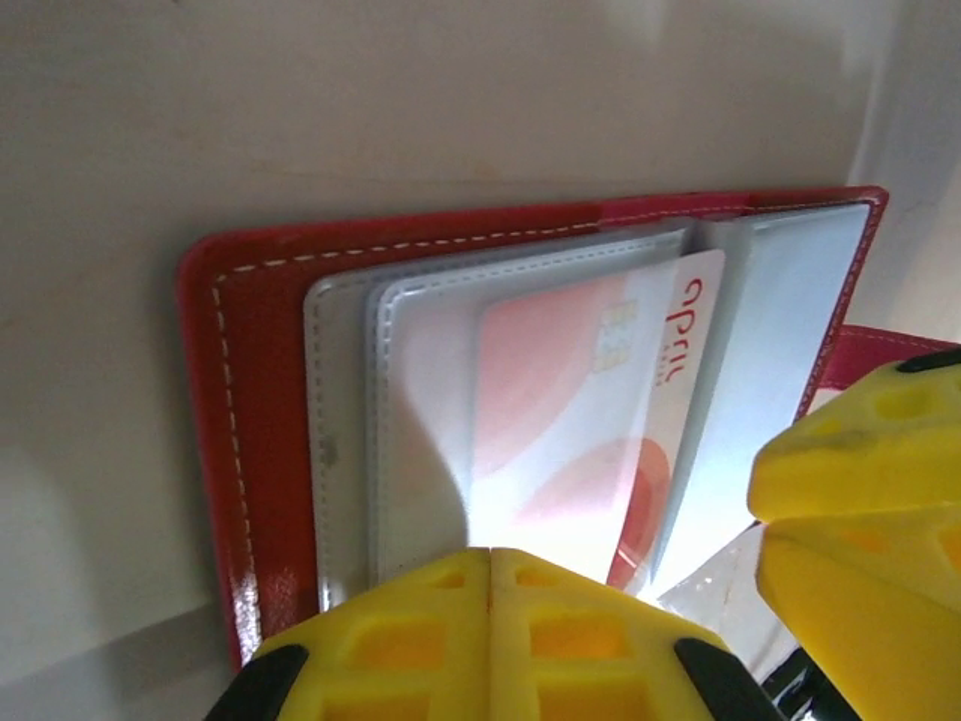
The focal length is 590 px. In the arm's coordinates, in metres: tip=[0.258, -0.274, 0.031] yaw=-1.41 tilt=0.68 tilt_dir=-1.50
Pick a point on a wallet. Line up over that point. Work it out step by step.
Wallet: at (265, 293)
Spot straight below the gripper: (444, 534)
Error right in the image ≈ -0.024 m
Error up in the image ≈ 0.053 m
Image right, in the arm's axes = (cos(yaw), sin(yaw)) = (cos(-1.41), sin(-1.41)) = (0.160, -0.987)
Image up, in the arm's axes = (-sin(yaw), cos(yaw)) = (0.987, 0.160)
Move = error right × image right + error up × image up = -0.024 × (0.160, -0.987) + 0.053 × (0.987, 0.160) = (0.048, 0.032) m
New position = tip + move = (0.258, -0.274) + (0.048, 0.032) = (0.306, -0.242) m
Distance to move = √(0.048² + 0.032²) = 0.058 m
Lined up to begin with (within 0.02 m)? 0.058 ≥ 0.02, so no
